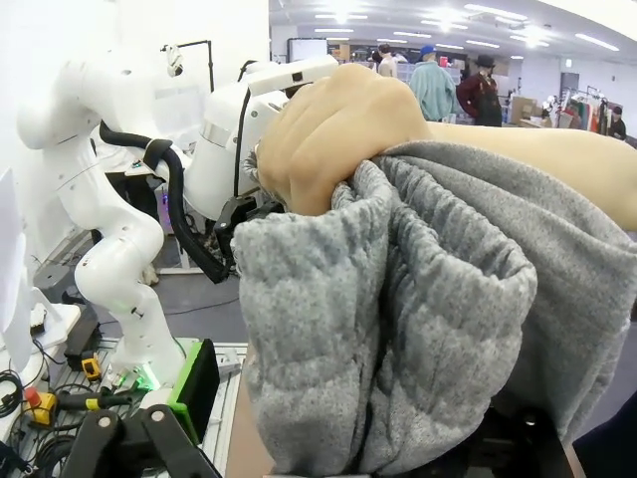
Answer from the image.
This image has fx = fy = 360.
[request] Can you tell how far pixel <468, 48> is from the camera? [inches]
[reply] 210.2 inches
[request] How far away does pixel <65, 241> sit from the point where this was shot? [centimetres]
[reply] 273.0 centimetres
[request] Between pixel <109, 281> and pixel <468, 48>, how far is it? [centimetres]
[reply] 669.5 centimetres
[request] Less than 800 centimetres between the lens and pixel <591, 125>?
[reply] yes
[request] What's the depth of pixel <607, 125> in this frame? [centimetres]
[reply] 356.3 centimetres
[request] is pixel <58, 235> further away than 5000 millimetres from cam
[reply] no
